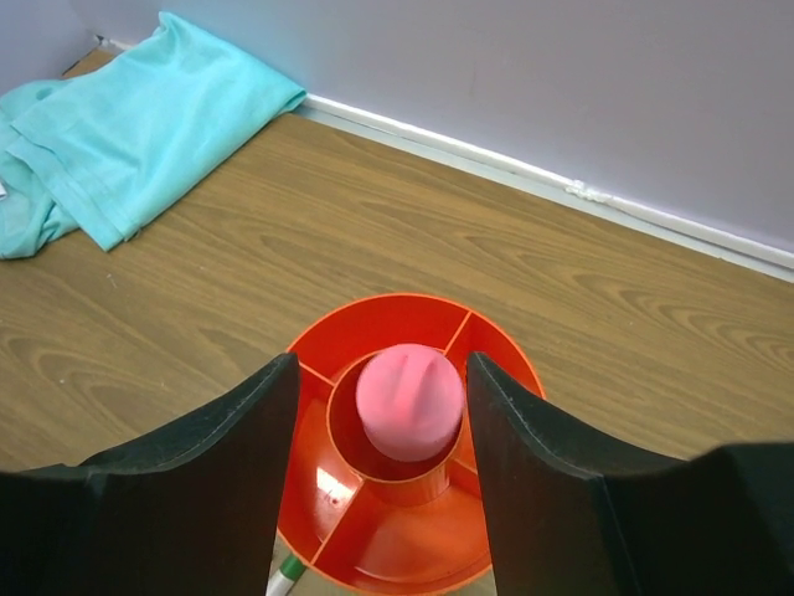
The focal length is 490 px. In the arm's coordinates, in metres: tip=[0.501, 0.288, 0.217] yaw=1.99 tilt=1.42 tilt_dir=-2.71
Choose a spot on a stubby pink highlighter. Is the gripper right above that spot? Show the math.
Stubby pink highlighter: pixel (410, 400)
Spot straight below the gripper: (392, 411)
Offset right in the picture ≈ 0.007 m
Offset up in the picture ≈ 0.003 m
Picture right, in the arm's axes = (cos(yaw), sin(yaw)) = (cos(1.99), sin(1.99)) = (-0.407, 0.913)
Picture up, in the arm's axes = (-sin(yaw), cos(yaw)) = (-0.913, -0.407)
Move = offset right * picture right + offset up * picture up = 0.007 * (-0.407, 0.913) + 0.003 * (-0.913, -0.407) = (-0.006, 0.005) m
Target = tip + move = (0.501, 0.288) + (-0.006, 0.005) = (0.495, 0.293) m
Length of the move = sqrt((-0.006)^2 + 0.005^2) = 0.008 m
Lined up (within 0.02 m)? 0.008 < 0.02, so yes
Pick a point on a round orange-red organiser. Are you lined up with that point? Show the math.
Round orange-red organiser: pixel (374, 328)
Spot straight below the gripper: (392, 411)
Offset right in the picture ≈ -0.017 m
Offset up in the picture ≈ 0.078 m
Picture right, in the arm's axes = (cos(yaw), sin(yaw)) = (cos(1.99), sin(1.99)) = (-0.407, 0.913)
Picture up, in the arm's axes = (-sin(yaw), cos(yaw)) = (-0.913, -0.407)
Move = offset right * picture right + offset up * picture up = -0.017 * (-0.407, 0.913) + 0.078 * (-0.913, -0.407) = (-0.064, -0.047) m
Target = tip + move = (0.501, 0.288) + (-0.064, -0.047) = (0.437, 0.241) m
Length of the move = sqrt((-0.064)^2 + (-0.047)^2) = 0.079 m
Lined up (within 0.02 m)? 0.079 >= 0.02, so no
